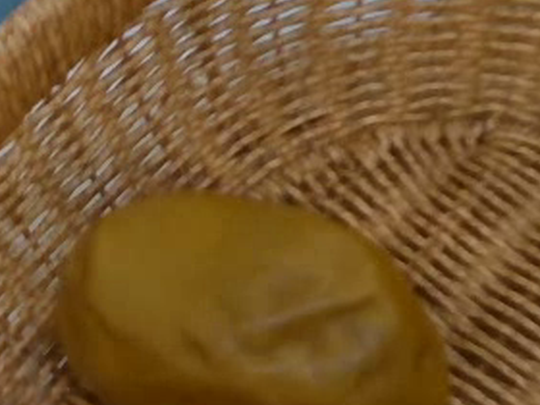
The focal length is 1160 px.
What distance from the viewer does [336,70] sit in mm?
337

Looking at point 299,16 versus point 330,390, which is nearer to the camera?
point 330,390

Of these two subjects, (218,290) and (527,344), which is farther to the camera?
(527,344)

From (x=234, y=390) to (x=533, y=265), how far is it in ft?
0.356

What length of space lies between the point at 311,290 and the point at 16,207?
8.5 centimetres

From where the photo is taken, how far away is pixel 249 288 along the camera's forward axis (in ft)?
0.814

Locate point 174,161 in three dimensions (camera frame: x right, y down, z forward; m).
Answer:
(-0.026, -0.011, 0.322)

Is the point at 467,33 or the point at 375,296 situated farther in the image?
the point at 467,33

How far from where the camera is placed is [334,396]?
0.243 metres

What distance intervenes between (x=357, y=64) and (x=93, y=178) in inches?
3.34

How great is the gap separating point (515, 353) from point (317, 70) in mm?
98

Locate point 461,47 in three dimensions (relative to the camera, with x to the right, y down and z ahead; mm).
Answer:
(55, -45, 338)

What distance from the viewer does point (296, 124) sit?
334mm

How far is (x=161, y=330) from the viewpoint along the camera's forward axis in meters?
0.247

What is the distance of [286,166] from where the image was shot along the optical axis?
332 millimetres

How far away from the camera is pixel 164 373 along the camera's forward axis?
247mm

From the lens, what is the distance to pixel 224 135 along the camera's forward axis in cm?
32.9

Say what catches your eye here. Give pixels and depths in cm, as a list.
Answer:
- yellow-brown potato (253, 334): 24.4 cm
